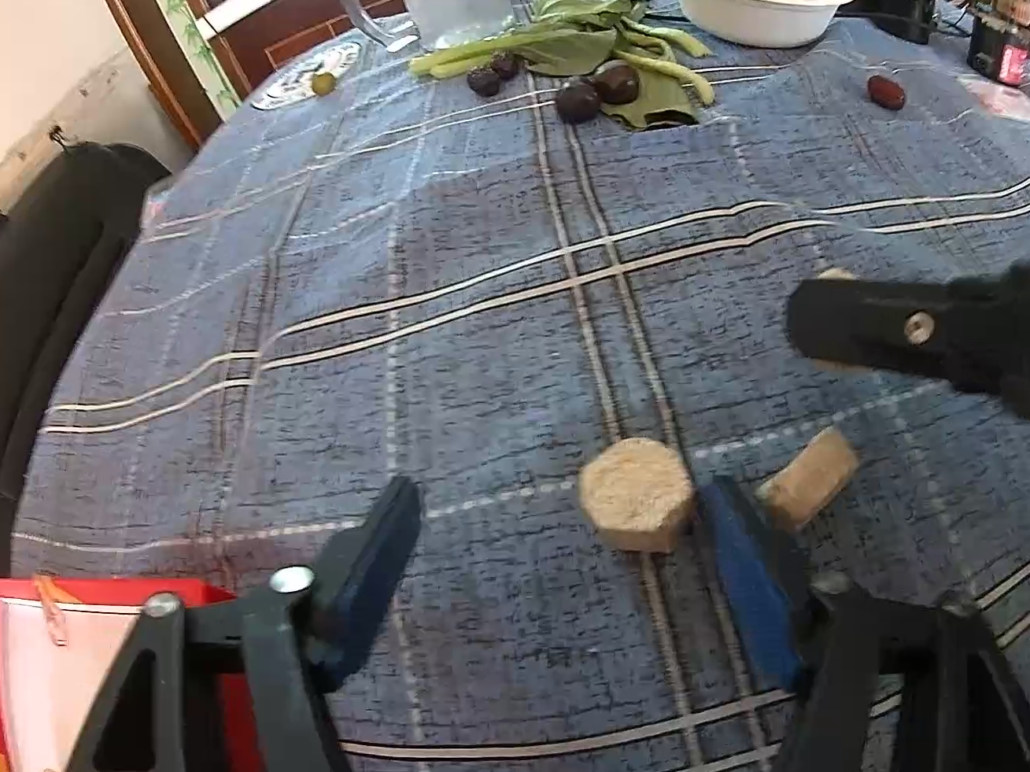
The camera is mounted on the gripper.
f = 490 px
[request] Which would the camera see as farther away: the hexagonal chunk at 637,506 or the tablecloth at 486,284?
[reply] the tablecloth
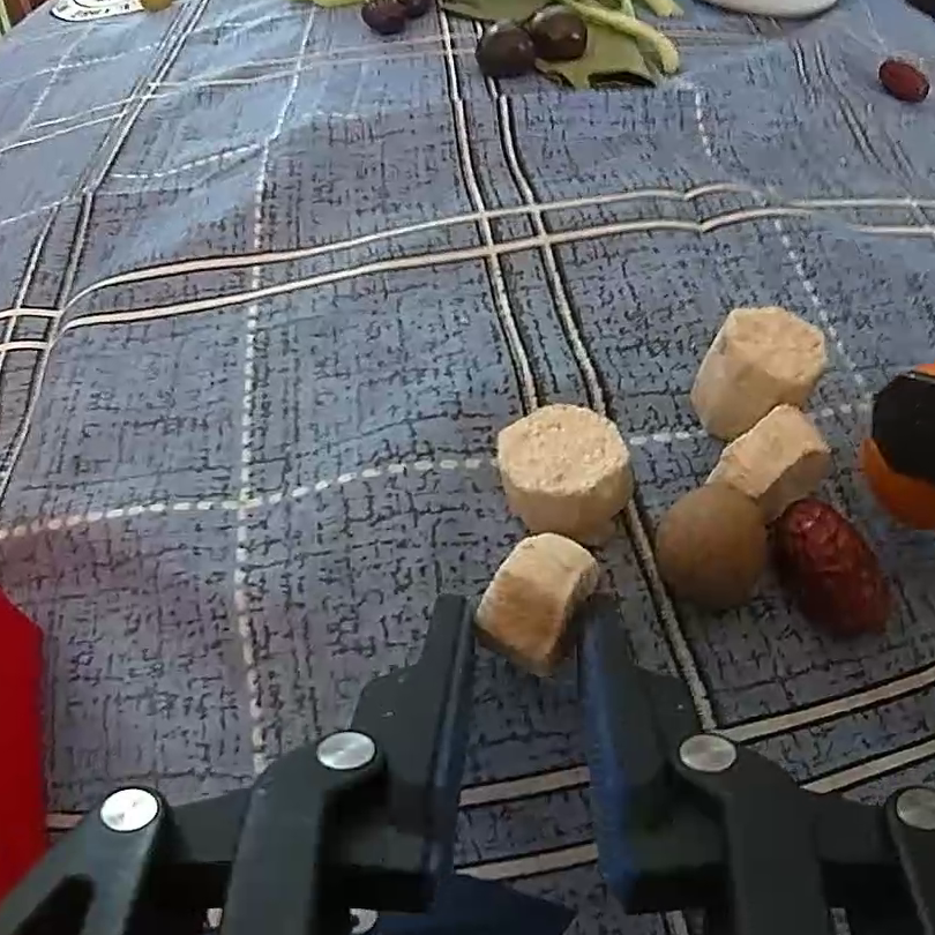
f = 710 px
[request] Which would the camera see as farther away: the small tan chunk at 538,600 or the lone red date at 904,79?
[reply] the lone red date
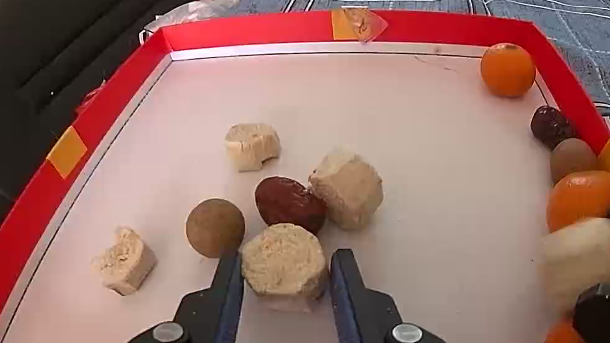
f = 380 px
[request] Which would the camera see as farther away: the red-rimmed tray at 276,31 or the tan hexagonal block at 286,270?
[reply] the red-rimmed tray
